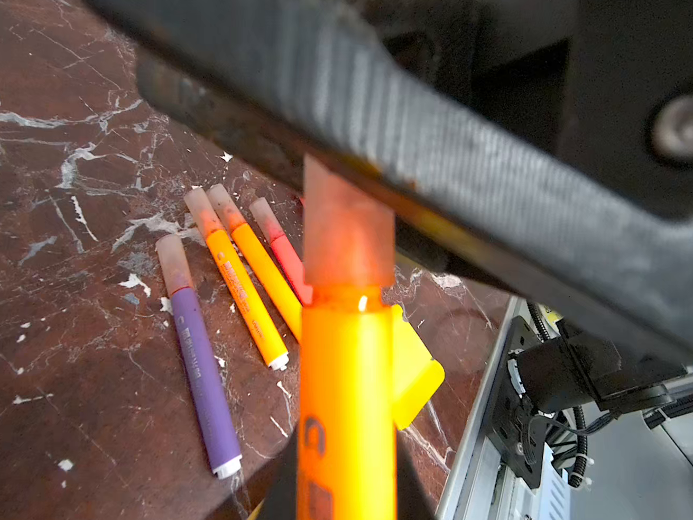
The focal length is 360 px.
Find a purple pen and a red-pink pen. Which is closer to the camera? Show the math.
Purple pen: at (202, 375), depth ≈ 19.9 cm
Red-pink pen: at (284, 255), depth ≈ 28.4 cm
Compare the depths: 19.9 < 28.4
Answer: purple pen
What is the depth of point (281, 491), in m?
0.066
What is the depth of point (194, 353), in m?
0.204
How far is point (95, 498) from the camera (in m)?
0.157
